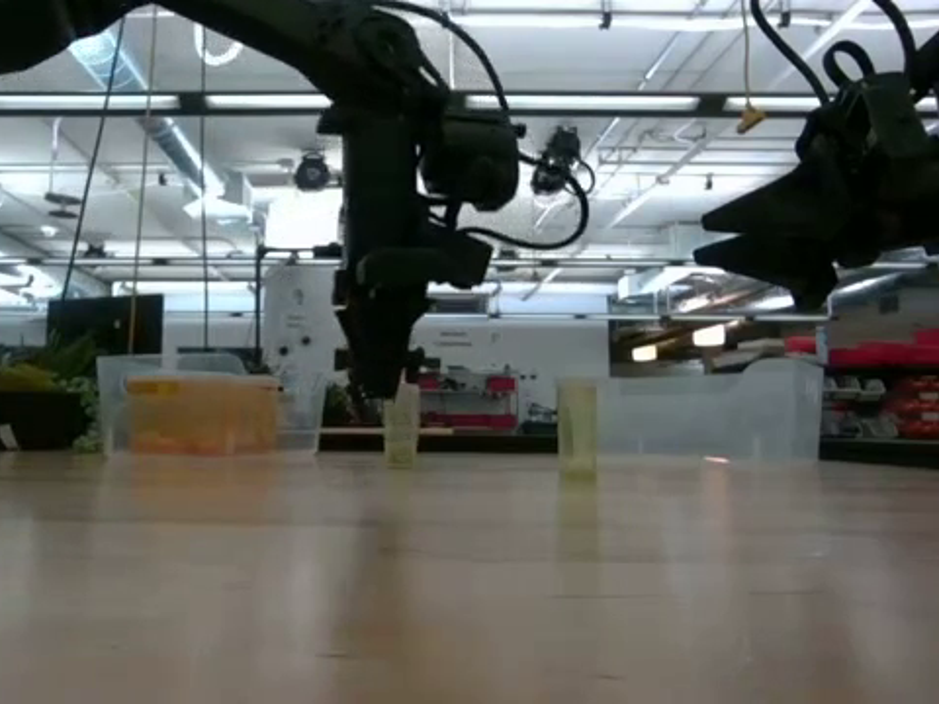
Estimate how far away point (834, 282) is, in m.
0.457
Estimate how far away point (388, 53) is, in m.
0.458
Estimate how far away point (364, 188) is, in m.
0.462
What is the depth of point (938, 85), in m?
0.412
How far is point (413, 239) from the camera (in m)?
0.472
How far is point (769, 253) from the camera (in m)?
0.452
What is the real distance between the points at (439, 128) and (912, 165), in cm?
28.3
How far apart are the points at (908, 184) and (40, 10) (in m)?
0.532
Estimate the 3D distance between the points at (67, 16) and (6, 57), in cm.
5.3
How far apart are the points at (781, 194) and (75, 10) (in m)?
0.515
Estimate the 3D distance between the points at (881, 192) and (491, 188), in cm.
24.0
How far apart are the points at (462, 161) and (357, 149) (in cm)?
7.9
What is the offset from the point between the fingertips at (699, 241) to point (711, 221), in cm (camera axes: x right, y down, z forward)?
-0.5, -0.8, -2.5
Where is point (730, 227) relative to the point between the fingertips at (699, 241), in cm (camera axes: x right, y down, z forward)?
0.3, -0.3, -3.4
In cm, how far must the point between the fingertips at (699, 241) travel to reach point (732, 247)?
3.4
